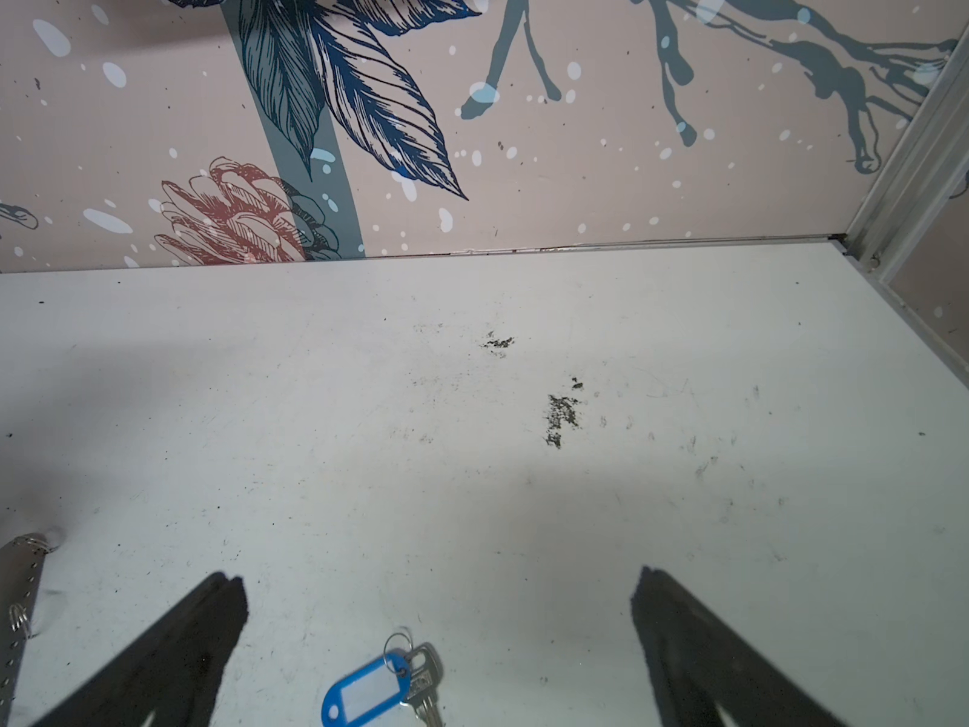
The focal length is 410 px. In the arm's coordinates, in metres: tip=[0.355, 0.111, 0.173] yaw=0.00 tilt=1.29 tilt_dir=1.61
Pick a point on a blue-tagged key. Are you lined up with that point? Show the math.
Blue-tagged key: at (365, 689)
Spot straight below the gripper: (478, 717)
Offset right in the image ≈ -0.059 m
Offset up in the image ≈ 0.012 m
Image right, in the arm's axes = (cos(yaw), sin(yaw)) = (cos(0.00), sin(0.00)) = (1.000, 0.000)
Image up, in the arm's axes = (-sin(yaw), cos(yaw)) = (0.000, 1.000)
Move = offset right × image right + offset up × image up = -0.059 × (1.000, 0.000) + 0.012 × (0.000, 1.000) = (-0.059, 0.012) m
New position = tip + move = (0.355, 0.111) + (-0.059, 0.012) = (0.296, 0.123) m
Length of the move = √((-0.059)² + 0.012²) = 0.060 m
Lined up (within 0.02 m)? 0.060 ≥ 0.02, so no
